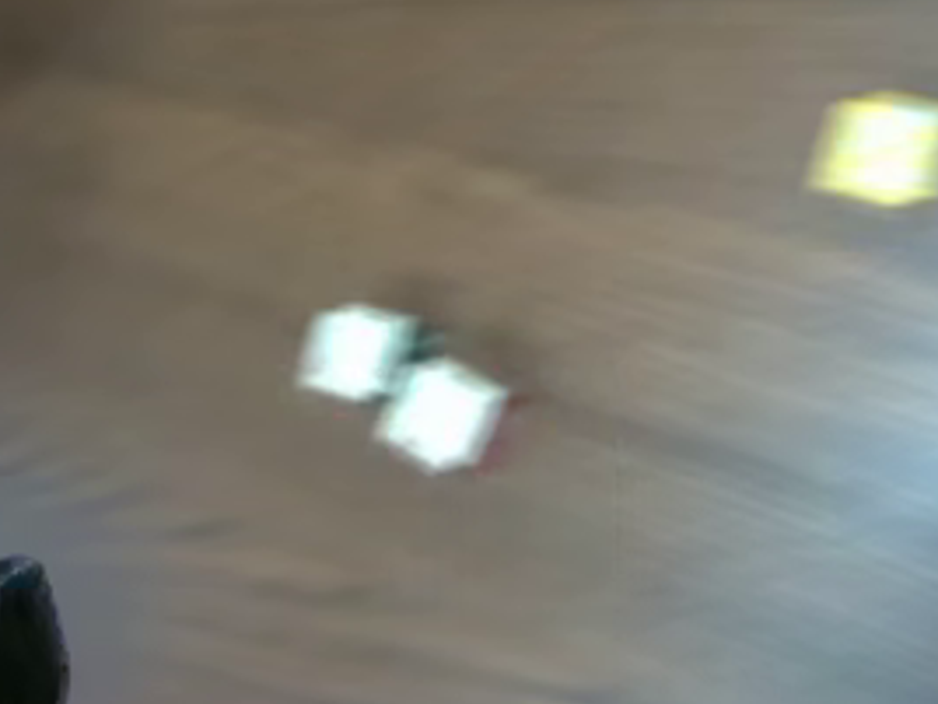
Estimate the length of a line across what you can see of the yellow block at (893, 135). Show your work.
Real size: about 3.5 cm
Opposite edges: (876, 204), (903, 96)
Size in the image = sqrt((903 - 876)^2 + (204 - 96)^2) = 111 px
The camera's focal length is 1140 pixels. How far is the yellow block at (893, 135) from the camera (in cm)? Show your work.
Distance from the camera = focal length * real size / size in the image = 1140 * 3.5 / 111 = 35.9 cm
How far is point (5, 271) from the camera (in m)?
0.545
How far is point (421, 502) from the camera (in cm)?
42.5
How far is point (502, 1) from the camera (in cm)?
45.5
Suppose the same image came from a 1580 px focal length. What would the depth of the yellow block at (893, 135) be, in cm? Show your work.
Distance from the camera = focal length * real size / size in the image = 1580 * 3.5 / 111 = 49.8 cm
